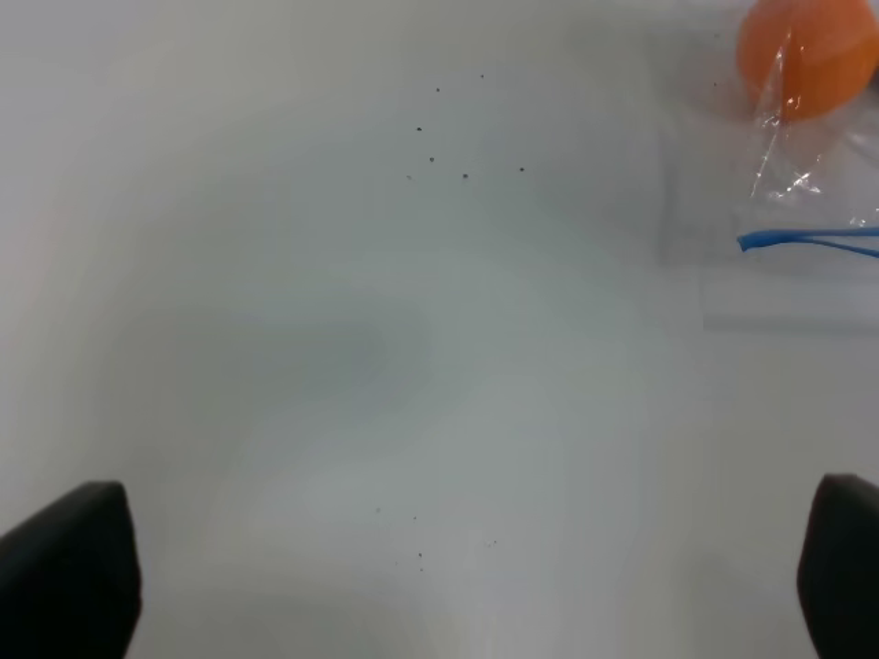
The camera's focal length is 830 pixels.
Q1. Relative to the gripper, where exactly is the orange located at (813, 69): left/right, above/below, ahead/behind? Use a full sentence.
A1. The hand-frame displacement from the fingertips to the orange located at (813, 69) is 20.6 cm right, 2.7 cm up and 39.3 cm forward.

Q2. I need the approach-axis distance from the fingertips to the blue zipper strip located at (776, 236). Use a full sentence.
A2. The remaining forward travel before the fingers are even with the blue zipper strip located at (776, 236) is 33.0 cm.

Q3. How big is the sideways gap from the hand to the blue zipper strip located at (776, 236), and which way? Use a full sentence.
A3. The side-to-side move that centers the gripper on the blue zipper strip located at (776, 236) is 17.4 cm right.

